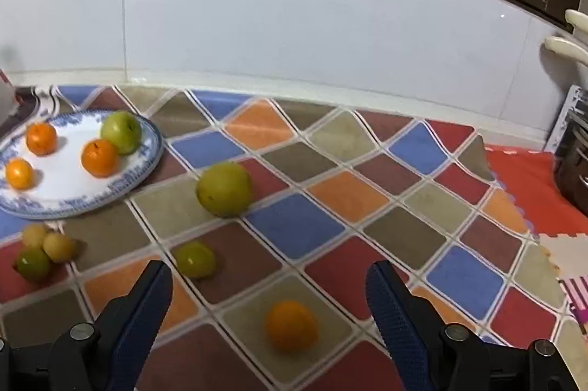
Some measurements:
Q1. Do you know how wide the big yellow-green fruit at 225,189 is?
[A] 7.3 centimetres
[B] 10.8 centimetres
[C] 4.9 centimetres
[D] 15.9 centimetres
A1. C

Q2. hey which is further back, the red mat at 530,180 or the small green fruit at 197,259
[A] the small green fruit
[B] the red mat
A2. B

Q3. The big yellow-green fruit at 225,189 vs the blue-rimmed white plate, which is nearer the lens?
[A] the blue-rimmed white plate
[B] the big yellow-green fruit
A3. B

